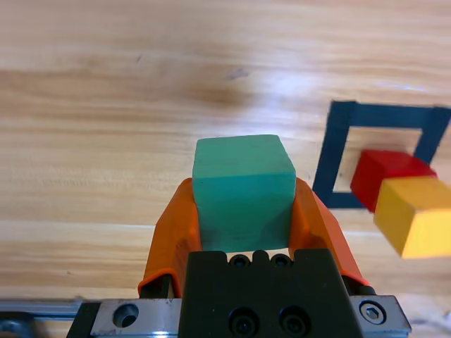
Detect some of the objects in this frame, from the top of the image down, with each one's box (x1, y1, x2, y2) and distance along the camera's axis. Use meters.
1. red cube: [350, 149, 437, 213], 0.220 m
2. yellow cube: [374, 177, 451, 258], 0.171 m

